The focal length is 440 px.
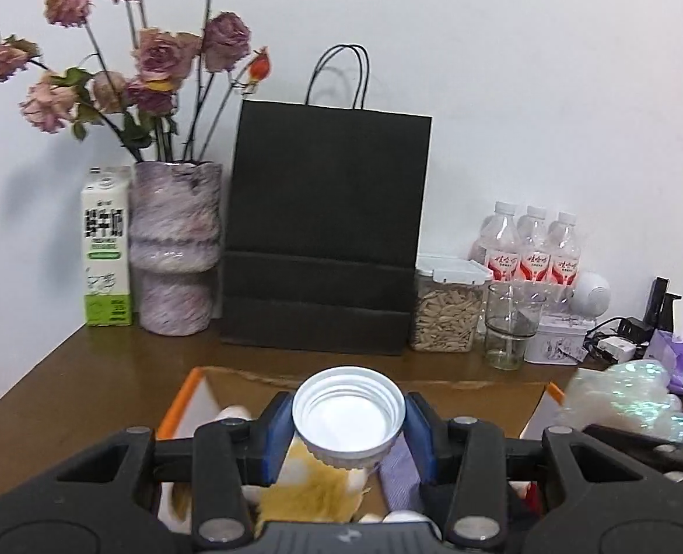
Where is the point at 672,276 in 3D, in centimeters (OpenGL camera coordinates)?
(70.1, 1.0, -73.0)

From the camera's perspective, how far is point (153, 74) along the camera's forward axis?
0.407 m

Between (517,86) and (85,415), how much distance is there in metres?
0.757

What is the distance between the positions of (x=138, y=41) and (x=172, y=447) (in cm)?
46.6

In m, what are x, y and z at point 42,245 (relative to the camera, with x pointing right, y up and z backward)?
(-0.532, 0.062, -0.643)

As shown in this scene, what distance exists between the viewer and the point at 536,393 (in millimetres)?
380

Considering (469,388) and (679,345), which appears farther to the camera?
(679,345)

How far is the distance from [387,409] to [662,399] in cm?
12.5

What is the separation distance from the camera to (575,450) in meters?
0.083

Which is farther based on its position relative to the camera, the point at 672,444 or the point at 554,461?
the point at 672,444

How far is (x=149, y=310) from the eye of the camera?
22.74 inches

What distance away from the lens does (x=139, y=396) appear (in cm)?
41.8

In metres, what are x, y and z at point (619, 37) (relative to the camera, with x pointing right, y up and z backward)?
(0.519, 0.462, -0.607)

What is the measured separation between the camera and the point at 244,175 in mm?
542

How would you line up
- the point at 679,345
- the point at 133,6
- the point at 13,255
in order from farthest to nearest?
the point at 13,255 → the point at 133,6 → the point at 679,345

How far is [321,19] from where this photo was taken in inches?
23.27

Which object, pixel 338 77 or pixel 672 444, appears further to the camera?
pixel 338 77

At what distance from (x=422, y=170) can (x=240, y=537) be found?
530 mm

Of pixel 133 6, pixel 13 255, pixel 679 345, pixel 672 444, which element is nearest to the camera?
pixel 672 444

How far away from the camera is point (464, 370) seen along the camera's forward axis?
22.42 inches

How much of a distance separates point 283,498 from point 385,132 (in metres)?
0.449

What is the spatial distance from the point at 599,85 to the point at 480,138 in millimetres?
274

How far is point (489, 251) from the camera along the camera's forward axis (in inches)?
25.59
